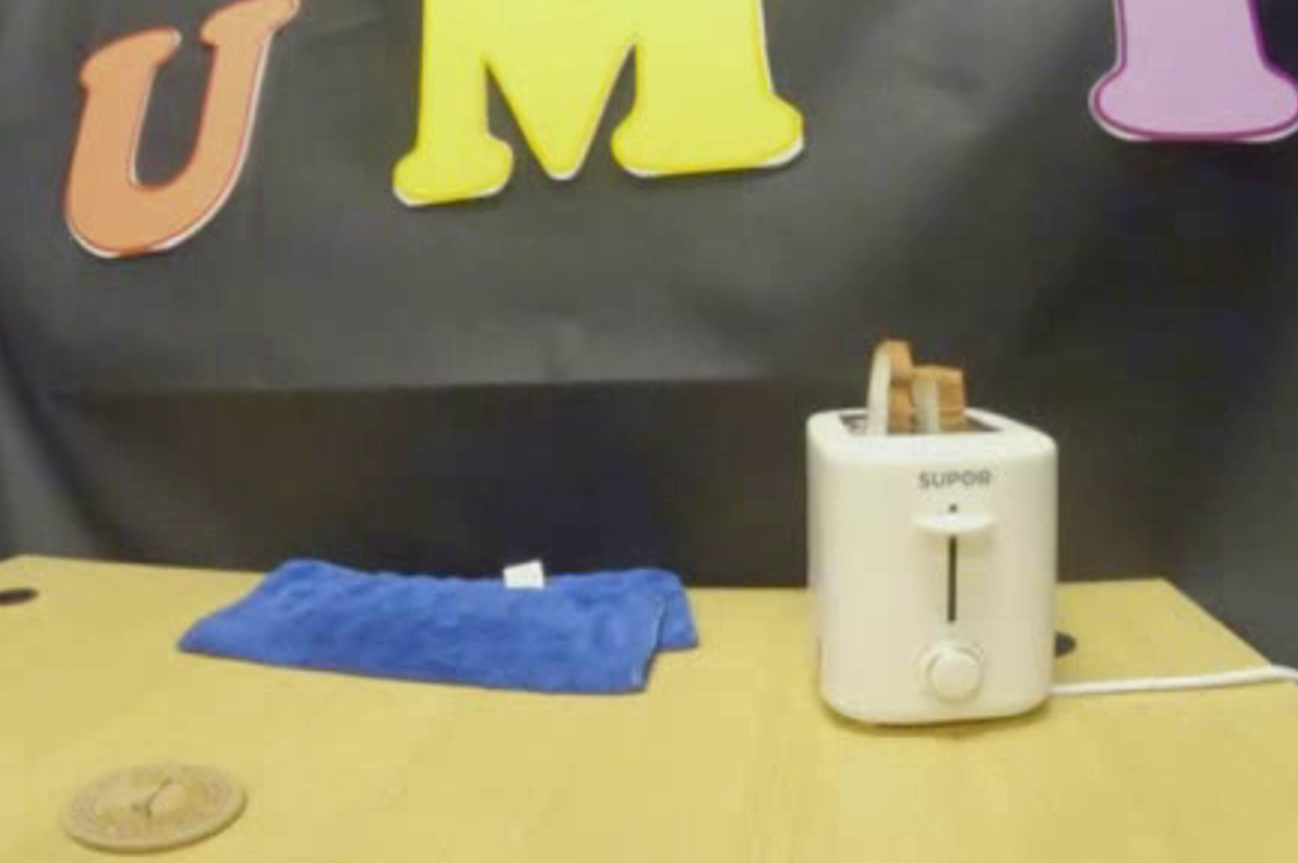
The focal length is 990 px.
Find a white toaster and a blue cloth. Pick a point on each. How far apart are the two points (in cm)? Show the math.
White toaster: at (936, 501), depth ≈ 48.3 cm
Blue cloth: at (565, 636), depth ≈ 64.6 cm
Difference across the image ≈ 23.3 cm
Depth difference = 64.6 − 48.3 = 16.3 cm
Distance = √(difference across the image² + depth difference²) = √(23.3² + 16.3²) = 28.4 cm
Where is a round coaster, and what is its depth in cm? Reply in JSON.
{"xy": [151, 807], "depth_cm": 38.1}
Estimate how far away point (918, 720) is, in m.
0.51
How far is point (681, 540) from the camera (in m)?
0.81
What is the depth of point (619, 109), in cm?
73.7
